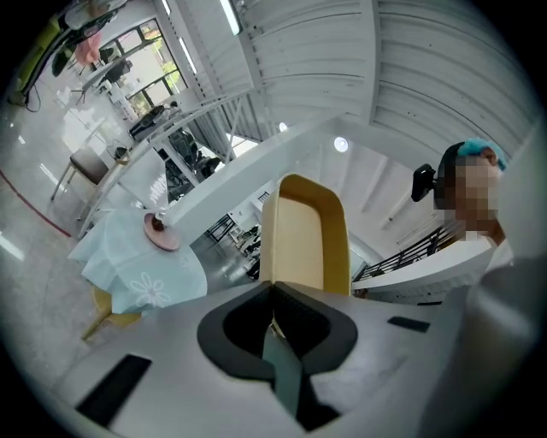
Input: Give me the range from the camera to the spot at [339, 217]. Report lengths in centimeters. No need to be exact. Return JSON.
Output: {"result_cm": 17}
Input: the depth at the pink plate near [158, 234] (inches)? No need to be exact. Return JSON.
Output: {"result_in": 22}
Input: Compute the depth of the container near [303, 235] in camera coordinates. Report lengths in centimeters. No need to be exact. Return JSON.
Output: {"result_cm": 17}
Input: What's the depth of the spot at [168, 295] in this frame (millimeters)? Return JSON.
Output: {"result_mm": 381}
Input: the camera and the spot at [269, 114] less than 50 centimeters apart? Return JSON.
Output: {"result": false}
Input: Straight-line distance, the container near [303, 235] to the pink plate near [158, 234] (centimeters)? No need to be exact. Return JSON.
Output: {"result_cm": 78}
